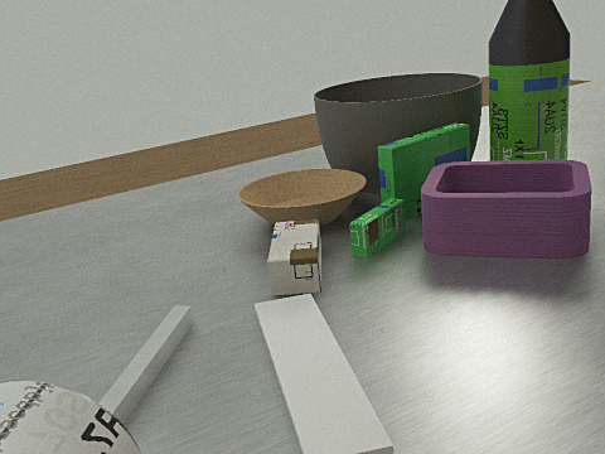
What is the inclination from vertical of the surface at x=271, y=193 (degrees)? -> 44°
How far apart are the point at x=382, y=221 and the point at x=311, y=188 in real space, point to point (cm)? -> 12 cm
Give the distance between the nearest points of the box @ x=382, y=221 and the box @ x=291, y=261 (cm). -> 2 cm
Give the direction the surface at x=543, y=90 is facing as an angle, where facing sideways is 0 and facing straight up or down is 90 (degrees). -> 0°
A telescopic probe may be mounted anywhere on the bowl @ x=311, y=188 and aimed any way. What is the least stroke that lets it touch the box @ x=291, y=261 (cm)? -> 2 cm
